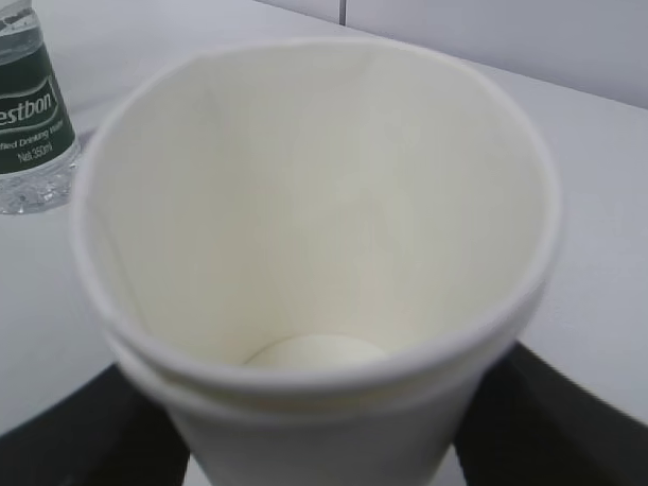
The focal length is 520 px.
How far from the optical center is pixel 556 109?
38.9 cm

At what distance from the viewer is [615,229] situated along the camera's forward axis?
0.932 ft

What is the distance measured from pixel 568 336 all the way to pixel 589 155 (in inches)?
6.46

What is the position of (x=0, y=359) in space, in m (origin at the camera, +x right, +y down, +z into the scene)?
(-0.132, 0.047, 0.217)

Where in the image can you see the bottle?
[23,108]

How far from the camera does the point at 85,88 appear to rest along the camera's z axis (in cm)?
40.1

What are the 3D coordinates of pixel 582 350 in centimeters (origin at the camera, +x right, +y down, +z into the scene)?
(11.0, 4.5, 22.3)

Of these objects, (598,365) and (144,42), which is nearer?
(598,365)

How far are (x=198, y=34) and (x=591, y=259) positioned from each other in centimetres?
40.4

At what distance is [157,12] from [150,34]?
0.06 metres

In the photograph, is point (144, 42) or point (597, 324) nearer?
point (597, 324)

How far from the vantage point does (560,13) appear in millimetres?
403

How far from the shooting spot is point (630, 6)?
37.0 cm

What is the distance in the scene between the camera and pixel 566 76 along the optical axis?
16.74 inches

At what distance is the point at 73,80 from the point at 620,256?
1.316 ft

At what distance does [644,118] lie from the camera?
379mm

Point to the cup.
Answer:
(316,235)

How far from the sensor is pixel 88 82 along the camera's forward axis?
409 millimetres
